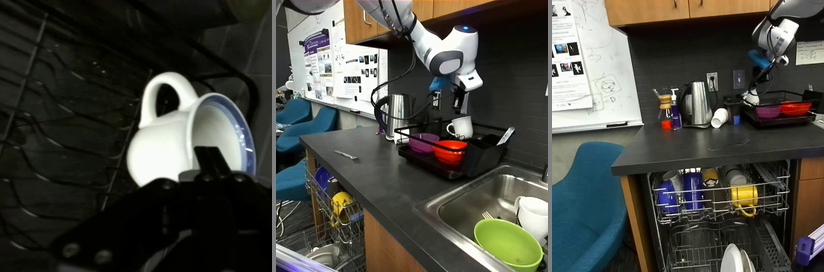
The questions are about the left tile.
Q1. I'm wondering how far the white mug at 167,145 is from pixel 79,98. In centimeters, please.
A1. 10.2 cm.

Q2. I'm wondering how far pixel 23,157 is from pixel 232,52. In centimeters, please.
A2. 24.6 cm.

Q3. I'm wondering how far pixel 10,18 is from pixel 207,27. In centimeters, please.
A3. 16.6 cm.

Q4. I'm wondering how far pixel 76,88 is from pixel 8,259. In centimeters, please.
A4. 16.4 cm.

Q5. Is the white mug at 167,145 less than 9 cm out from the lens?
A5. No.

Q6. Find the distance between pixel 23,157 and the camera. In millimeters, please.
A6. 251 mm.

